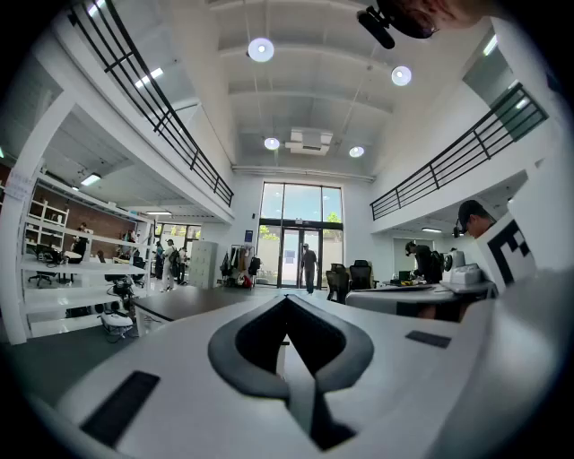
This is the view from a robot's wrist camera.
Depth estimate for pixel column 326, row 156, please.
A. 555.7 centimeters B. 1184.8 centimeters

A

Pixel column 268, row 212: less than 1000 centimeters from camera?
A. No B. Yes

B

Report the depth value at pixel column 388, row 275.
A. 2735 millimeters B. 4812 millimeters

B

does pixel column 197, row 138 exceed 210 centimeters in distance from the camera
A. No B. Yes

B

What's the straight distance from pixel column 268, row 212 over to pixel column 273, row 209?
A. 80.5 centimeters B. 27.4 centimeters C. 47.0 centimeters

B

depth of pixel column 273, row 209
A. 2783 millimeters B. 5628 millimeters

B

